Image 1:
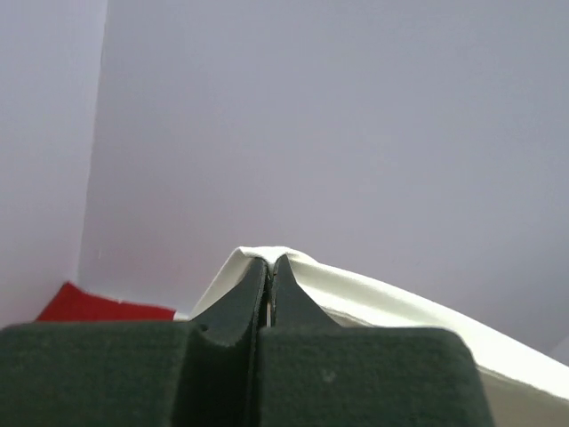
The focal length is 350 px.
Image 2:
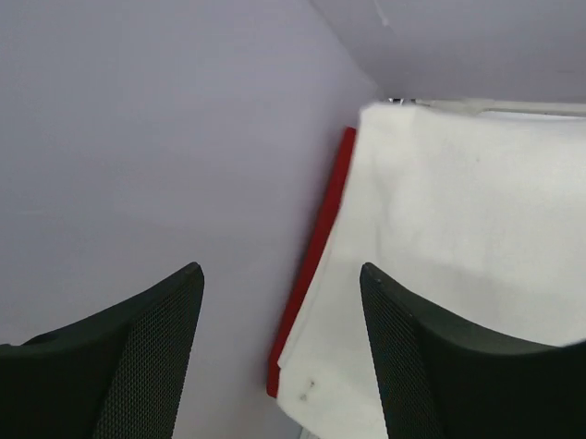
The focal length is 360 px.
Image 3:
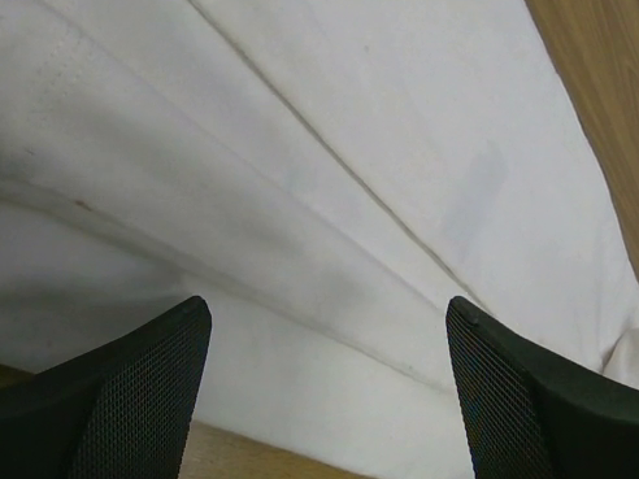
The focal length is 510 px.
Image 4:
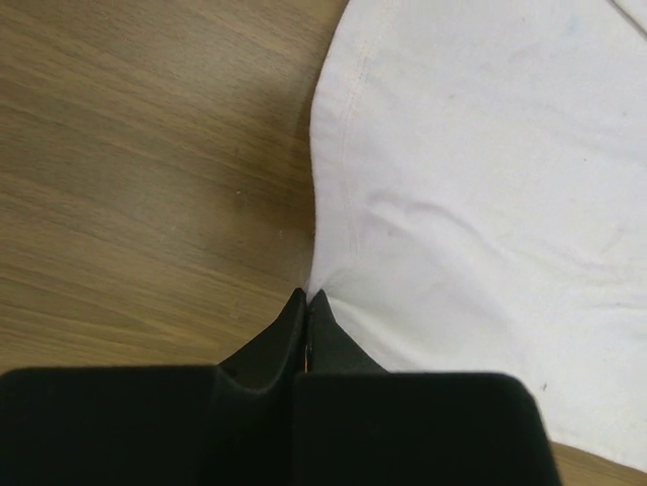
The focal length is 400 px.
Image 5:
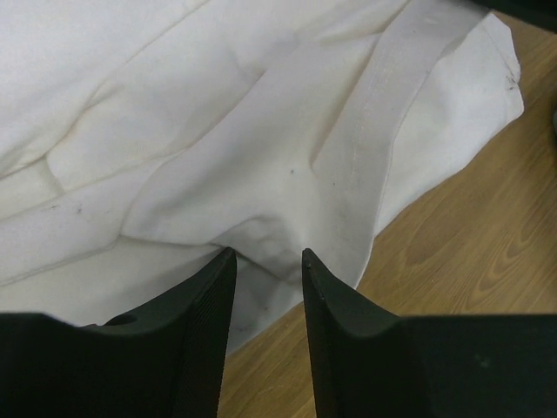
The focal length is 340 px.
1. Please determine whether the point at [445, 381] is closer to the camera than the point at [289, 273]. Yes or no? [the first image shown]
Yes
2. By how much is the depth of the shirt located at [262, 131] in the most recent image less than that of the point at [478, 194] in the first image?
57.0 centimetres
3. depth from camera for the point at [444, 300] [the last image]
23.3 centimetres
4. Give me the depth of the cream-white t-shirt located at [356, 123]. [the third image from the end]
19.0 centimetres
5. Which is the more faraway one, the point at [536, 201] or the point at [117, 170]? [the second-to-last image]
The point at [536, 201]
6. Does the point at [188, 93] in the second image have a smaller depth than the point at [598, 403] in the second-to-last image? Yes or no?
Yes
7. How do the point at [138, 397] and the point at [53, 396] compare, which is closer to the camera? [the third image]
The point at [53, 396]
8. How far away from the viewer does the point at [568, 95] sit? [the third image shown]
28.4 centimetres
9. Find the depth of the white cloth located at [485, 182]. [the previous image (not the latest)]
21.3 centimetres
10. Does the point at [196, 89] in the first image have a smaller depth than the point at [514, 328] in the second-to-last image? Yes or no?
No
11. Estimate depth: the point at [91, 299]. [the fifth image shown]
12.2 centimetres
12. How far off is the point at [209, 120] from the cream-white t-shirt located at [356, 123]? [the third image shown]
5.9 centimetres
